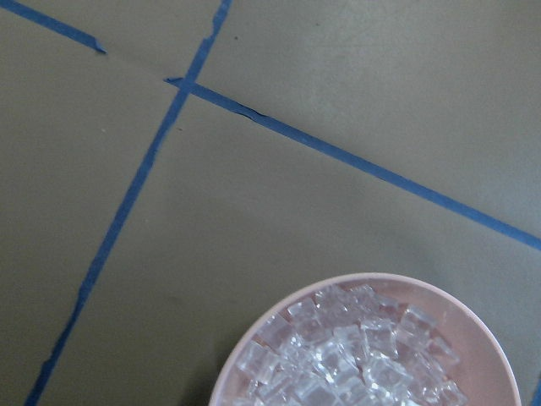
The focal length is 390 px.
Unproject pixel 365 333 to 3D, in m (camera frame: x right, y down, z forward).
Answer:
(0.070, 0.098, 0.290)

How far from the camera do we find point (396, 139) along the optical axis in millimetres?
355

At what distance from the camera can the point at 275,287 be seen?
33.7cm

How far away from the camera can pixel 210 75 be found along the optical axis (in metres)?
0.342

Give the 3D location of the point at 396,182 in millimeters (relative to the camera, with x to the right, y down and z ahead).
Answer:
(113, -18, 353)

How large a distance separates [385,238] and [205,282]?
0.163 m

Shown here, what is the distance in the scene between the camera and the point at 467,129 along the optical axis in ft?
1.190

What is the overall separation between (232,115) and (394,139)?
0.148 metres

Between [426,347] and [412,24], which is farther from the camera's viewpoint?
[412,24]

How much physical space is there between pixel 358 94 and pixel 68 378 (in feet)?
1.133

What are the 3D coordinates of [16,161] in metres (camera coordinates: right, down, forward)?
(-0.211, -0.034, 0.322)

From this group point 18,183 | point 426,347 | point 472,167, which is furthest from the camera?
point 472,167

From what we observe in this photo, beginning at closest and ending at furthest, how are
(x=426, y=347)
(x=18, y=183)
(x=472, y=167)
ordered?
1. (x=426, y=347)
2. (x=18, y=183)
3. (x=472, y=167)

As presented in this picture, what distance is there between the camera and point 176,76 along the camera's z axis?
33.9 cm

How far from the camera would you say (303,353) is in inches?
11.18

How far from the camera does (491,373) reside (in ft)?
0.870

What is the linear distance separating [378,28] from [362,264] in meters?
0.216

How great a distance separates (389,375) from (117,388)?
217 mm

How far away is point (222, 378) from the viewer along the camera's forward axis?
0.234m

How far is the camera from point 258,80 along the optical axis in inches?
13.62

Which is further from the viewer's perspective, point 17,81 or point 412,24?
point 412,24

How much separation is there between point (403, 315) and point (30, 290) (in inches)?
11.73
